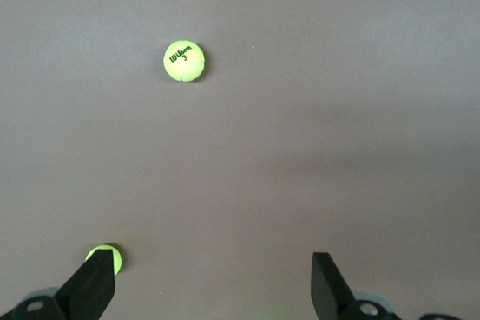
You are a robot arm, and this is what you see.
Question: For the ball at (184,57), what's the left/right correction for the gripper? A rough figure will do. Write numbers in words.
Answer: left seven centimetres

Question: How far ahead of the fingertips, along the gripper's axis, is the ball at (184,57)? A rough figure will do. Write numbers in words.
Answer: forty centimetres

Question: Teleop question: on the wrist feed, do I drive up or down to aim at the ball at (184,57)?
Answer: up

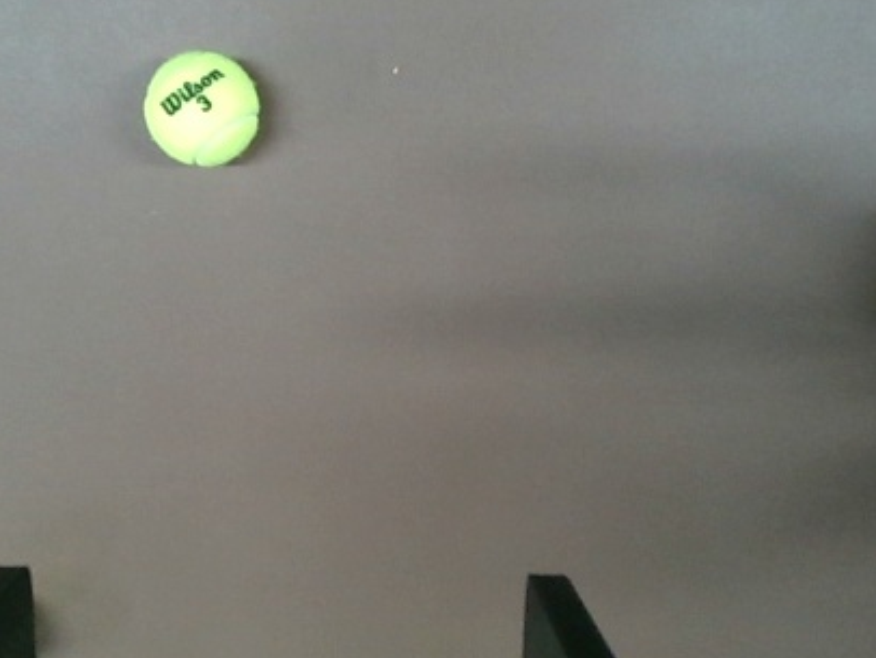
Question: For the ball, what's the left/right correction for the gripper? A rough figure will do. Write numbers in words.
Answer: left six centimetres

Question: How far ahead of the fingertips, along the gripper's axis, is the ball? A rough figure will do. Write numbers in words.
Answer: thirty-three centimetres

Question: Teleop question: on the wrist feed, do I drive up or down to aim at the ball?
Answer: up

